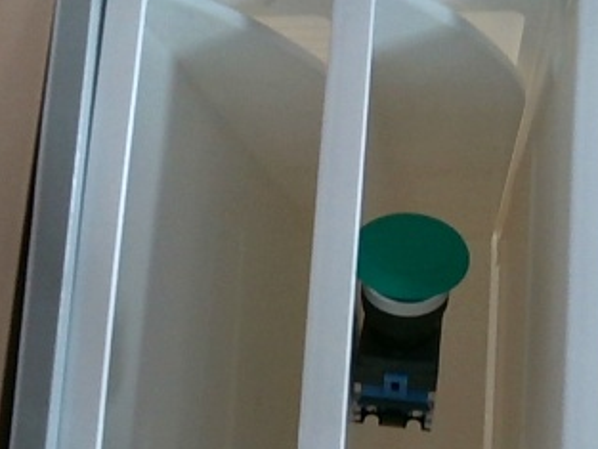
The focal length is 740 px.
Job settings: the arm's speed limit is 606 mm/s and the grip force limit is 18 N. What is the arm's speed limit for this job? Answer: 606 mm/s
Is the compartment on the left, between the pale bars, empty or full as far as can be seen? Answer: It looks empty
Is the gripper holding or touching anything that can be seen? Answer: No gripper fingers can be clearly made out, and nothing is seen being held.
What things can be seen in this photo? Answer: A round-topped push button with a dark body, pale compartment walls and light grey bars or edges.
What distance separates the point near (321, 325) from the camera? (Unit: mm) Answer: Its depth is about 193 millimetres.
